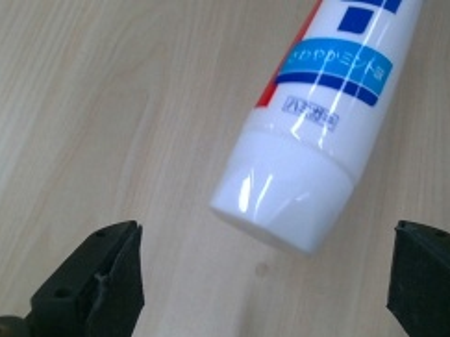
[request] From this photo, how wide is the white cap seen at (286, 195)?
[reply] ~3.4 cm
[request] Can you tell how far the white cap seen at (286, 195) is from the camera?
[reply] ~10.7 cm
